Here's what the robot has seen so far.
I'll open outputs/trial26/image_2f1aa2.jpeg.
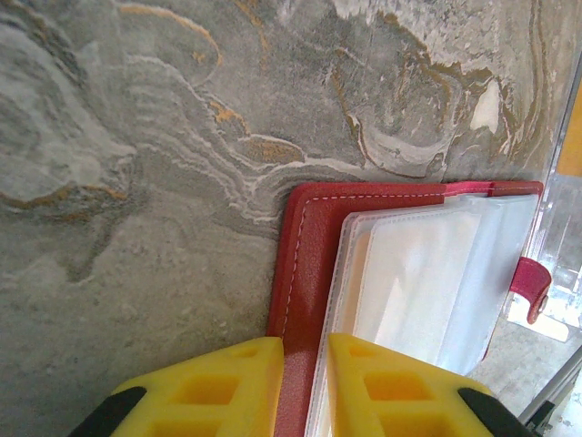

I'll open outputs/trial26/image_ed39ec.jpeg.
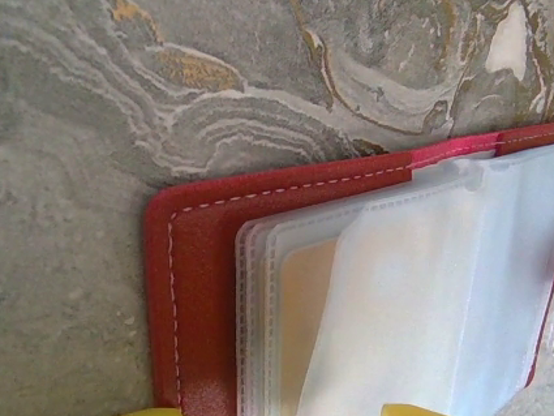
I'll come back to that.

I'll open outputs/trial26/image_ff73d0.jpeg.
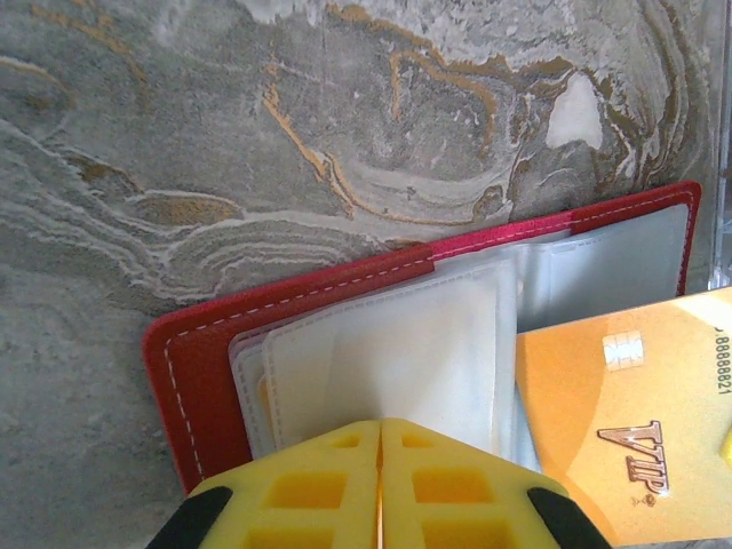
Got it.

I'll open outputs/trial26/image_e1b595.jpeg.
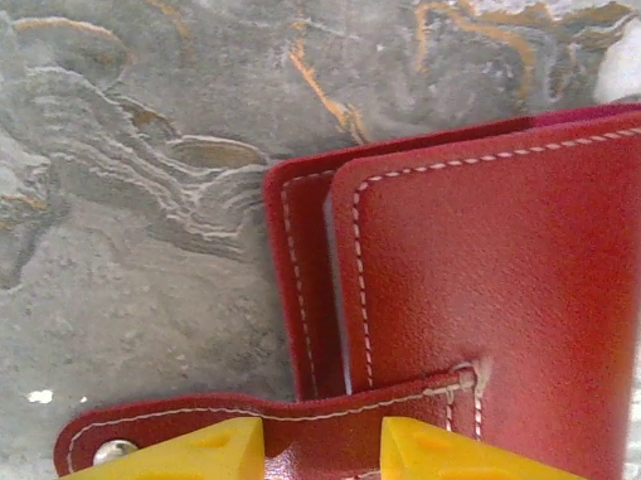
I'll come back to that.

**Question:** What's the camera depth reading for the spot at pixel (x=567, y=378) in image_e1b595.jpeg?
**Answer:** ~10.0 centimeters

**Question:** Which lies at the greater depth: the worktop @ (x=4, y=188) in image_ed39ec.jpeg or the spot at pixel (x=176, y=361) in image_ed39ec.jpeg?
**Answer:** the spot at pixel (x=176, y=361) in image_ed39ec.jpeg

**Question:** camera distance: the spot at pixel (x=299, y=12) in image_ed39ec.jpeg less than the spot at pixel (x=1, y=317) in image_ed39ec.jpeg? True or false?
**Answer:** false

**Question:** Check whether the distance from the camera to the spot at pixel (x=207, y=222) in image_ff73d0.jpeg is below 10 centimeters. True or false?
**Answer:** true

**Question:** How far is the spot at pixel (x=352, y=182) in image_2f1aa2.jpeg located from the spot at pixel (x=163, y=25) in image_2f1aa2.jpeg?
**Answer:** ~5.6 centimeters

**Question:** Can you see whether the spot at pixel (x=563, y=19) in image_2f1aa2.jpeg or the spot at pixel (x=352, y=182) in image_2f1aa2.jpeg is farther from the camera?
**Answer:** the spot at pixel (x=563, y=19) in image_2f1aa2.jpeg

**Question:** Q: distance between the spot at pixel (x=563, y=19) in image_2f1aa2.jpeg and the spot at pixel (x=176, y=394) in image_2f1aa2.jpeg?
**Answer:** ~19.0 centimeters

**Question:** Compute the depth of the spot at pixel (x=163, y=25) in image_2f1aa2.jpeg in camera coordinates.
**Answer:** ~5.5 centimeters

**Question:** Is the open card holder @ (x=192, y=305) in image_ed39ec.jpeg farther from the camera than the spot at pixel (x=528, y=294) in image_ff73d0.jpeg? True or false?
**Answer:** false

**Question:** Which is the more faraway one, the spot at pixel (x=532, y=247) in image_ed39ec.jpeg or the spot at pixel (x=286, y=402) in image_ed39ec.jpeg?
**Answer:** the spot at pixel (x=532, y=247) in image_ed39ec.jpeg

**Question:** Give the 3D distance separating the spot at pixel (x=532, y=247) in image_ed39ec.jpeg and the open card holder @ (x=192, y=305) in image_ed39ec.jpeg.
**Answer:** ~12.3 centimeters

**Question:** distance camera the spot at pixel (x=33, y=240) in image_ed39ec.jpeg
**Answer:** ~6.8 centimeters

